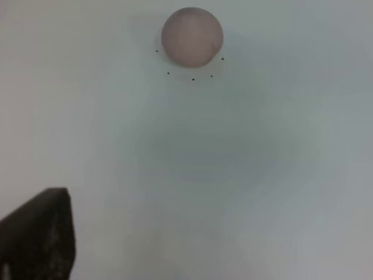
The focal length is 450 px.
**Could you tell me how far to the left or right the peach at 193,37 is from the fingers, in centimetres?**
Something like 2.3 cm to the left.

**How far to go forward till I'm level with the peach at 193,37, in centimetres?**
36.2 cm from the fingertips.

